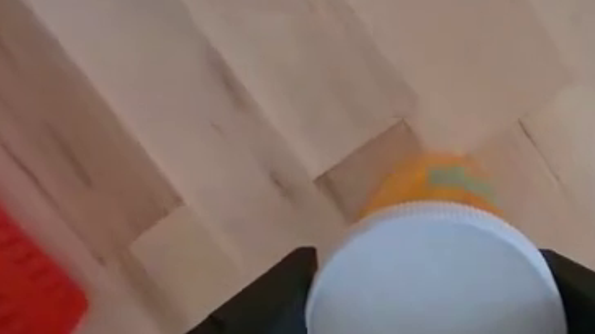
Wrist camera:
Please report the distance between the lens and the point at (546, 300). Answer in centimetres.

Roughly 7.9 cm.

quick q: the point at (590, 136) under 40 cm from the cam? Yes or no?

Yes.

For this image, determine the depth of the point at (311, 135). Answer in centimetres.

Close to 18.0 cm.

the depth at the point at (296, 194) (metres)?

Depth: 0.187 m.

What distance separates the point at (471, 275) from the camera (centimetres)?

8.0 cm, roughly.

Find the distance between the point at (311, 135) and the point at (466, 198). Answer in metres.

0.083 m or so.

